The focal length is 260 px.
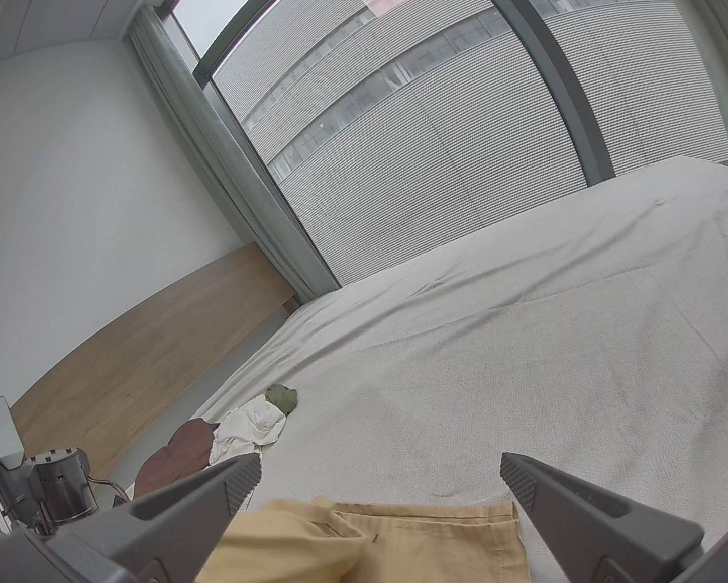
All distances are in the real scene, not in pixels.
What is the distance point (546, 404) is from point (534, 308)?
185 mm

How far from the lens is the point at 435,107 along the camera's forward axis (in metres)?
0.975

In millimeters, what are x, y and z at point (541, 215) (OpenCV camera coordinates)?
(556, -258, 719)

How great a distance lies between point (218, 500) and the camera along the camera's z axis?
5.7cm

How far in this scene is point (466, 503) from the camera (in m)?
0.169

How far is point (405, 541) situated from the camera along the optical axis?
6.43 inches

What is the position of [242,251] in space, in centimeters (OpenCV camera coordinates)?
(-65.8, -22.8, 136.5)

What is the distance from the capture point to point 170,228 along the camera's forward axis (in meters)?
1.139

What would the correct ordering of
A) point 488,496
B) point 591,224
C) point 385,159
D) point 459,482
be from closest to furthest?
point 488,496 → point 459,482 → point 591,224 → point 385,159

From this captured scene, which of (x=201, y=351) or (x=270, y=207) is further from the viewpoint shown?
(x=270, y=207)

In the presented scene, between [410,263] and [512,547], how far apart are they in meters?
0.994

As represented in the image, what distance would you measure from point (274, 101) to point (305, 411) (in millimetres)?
1492

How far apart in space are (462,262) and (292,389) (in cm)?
55.8

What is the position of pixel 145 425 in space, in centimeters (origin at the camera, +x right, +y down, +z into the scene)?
(-80.0, 44.7, 70.0)

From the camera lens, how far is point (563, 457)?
0.153 metres

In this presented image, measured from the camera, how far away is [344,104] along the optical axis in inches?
43.50

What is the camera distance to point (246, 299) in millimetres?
1261

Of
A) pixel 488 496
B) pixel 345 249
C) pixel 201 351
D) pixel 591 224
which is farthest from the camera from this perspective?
pixel 345 249

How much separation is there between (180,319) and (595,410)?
1278mm

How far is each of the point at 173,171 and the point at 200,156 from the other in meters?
0.176

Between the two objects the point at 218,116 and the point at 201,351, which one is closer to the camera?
the point at 201,351

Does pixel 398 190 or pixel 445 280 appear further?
pixel 398 190

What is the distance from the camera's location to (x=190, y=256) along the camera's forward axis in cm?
118.8
